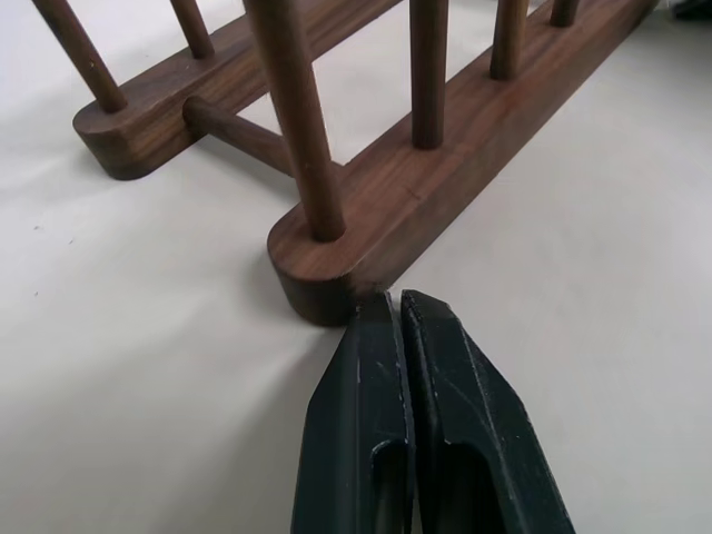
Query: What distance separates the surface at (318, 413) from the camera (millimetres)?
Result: Relative to the camera, the surface at (318, 413) sits at a depth of 64 mm.
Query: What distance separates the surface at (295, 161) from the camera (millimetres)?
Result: Relative to the camera, the surface at (295, 161) sits at a depth of 79 mm.
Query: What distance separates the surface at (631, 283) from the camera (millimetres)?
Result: Relative to the camera, the surface at (631, 283) sits at a depth of 101 mm.
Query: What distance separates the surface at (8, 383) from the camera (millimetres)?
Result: Relative to the camera, the surface at (8, 383) sits at a depth of 104 mm.
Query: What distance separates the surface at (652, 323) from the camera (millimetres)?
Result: Relative to the camera, the surface at (652, 323) sits at a depth of 95 mm.
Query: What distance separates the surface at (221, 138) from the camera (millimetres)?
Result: Relative to the camera, the surface at (221, 138) sits at a depth of 145 mm.
